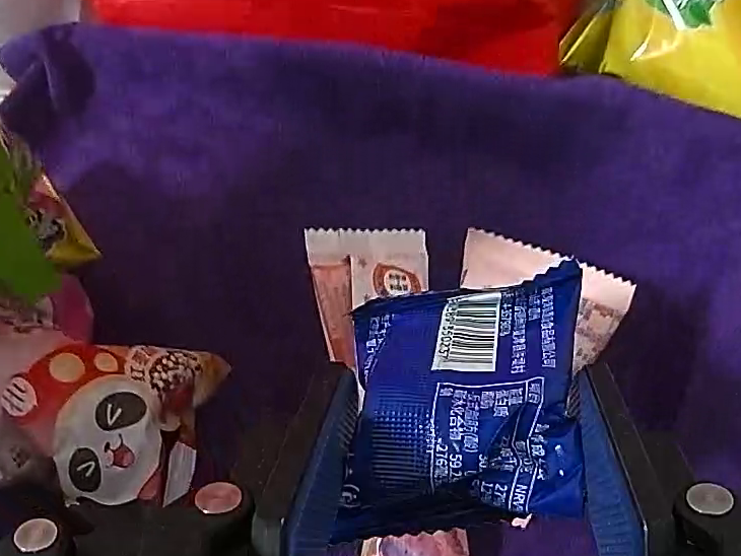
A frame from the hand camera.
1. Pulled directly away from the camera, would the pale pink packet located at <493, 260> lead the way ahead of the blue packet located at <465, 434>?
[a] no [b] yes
[b]
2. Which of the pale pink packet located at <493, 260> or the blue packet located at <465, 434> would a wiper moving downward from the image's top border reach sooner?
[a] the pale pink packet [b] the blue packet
[a]
